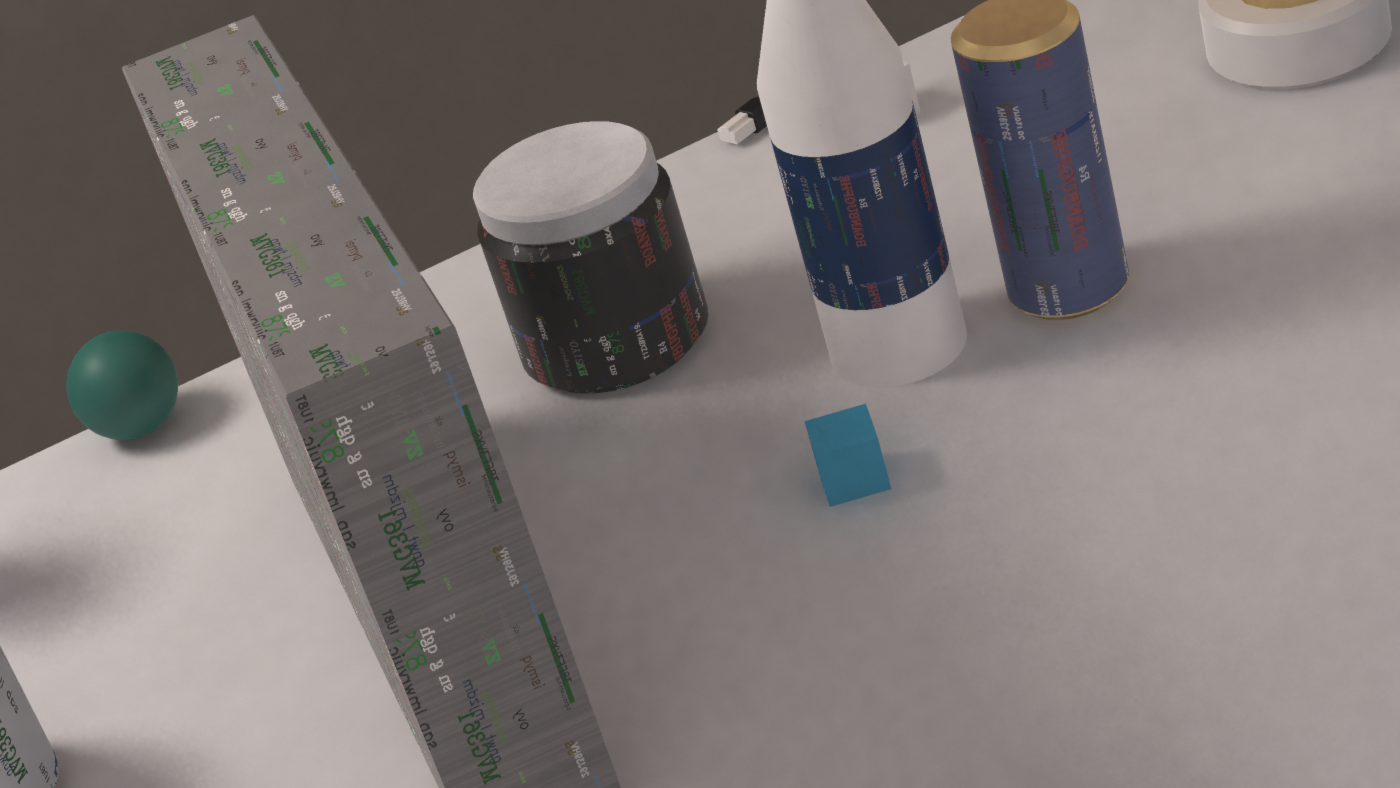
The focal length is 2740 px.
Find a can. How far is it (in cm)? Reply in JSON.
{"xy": [1041, 155], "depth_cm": 112.1}
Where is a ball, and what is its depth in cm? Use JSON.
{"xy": [122, 385], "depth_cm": 124.9}
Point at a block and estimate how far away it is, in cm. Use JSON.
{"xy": [848, 455], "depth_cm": 109.1}
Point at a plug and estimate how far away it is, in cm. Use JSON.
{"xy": [744, 122], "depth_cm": 136.7}
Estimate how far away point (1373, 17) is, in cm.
126.8
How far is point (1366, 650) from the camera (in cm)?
95.6
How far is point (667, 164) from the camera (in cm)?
137.1
